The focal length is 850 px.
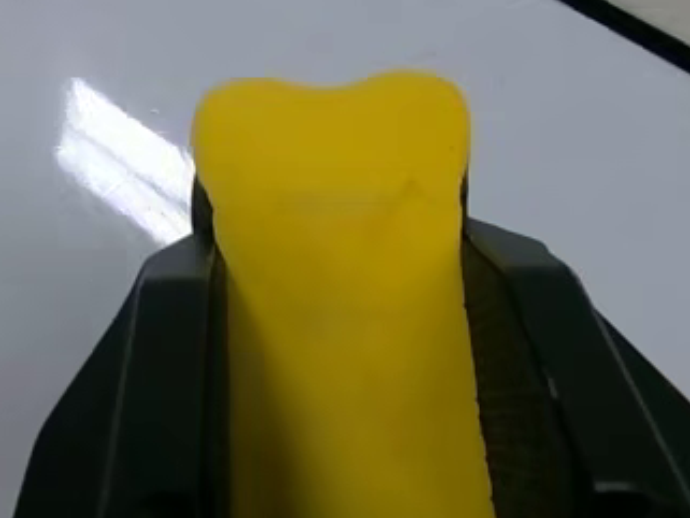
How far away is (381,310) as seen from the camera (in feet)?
0.29

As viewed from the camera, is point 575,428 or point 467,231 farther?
point 467,231

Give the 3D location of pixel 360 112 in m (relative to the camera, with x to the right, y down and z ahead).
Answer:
(0.002, -0.017, 0.099)

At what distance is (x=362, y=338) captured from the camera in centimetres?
8.7

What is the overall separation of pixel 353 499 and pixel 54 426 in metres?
0.03

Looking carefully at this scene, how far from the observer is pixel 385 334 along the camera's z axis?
8.8 centimetres

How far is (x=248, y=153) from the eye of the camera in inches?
3.70

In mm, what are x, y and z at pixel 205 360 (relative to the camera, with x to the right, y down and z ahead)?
(-12, 8, 71)

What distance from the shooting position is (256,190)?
0.302 ft

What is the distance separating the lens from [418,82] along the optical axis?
0.338ft

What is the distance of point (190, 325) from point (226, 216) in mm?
20

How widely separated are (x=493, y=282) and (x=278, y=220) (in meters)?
0.02

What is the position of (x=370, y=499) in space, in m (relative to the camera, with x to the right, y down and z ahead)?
(0.002, 0.023, 0.083)

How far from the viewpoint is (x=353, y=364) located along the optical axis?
8.6 centimetres

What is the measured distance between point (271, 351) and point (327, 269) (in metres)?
0.01

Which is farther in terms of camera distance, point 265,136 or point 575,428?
point 265,136

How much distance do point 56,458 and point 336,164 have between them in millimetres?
45

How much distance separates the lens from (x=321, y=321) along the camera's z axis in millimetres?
87

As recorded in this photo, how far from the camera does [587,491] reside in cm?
6.5
